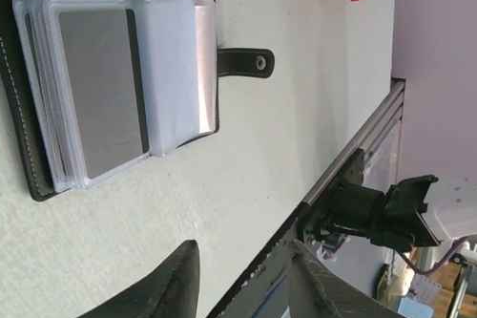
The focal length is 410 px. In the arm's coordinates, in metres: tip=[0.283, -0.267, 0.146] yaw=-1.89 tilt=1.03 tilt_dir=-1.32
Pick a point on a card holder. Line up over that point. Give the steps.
Card holder: at (239, 62)
Going straight down, the gripper lands at: (44, 179)
Offset right in the picture ≈ 0.162 m
Offset up in the picture ≈ 0.049 m
Picture right, in the arm's axes = (cos(yaw), sin(yaw)) = (cos(-1.89), sin(-1.89)) = (-0.314, -0.949)
Picture up, in the arm's axes = (-sin(yaw), cos(yaw)) = (0.949, -0.314)
Move = offset right × picture right + offset up × picture up = 0.162 × (-0.314, -0.949) + 0.049 × (0.949, -0.314) = (-0.004, -0.169) m
Goal = tip + move = (0.283, -0.267) + (-0.004, -0.169) = (0.279, -0.436) m
Length of the move = √((-0.004)² + (-0.169)²) = 0.169 m
Lined up already (within 0.02 m)? 0.169 ≥ 0.02, so no
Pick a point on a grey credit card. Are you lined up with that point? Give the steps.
Grey credit card: at (99, 33)
Going straight down, the gripper lands at: (44, 179)
Offset right in the picture ≈ 0.039 m
Offset up in the picture ≈ 0.072 m
Picture right, in the arm's axes = (cos(yaw), sin(yaw)) = (cos(-1.89), sin(-1.89)) = (-0.314, -0.949)
Picture up, in the arm's axes = (-sin(yaw), cos(yaw)) = (0.949, -0.314)
Move = offset right × picture right + offset up × picture up = 0.039 × (-0.314, -0.949) + 0.072 × (0.949, -0.314) = (0.056, -0.060) m
Goal = tip + move = (0.283, -0.267) + (0.056, -0.060) = (0.339, -0.327) m
Length of the move = √(0.056² + (-0.060)²) = 0.082 m
Lined up (within 0.02 m)? 0.082 ≥ 0.02, so no
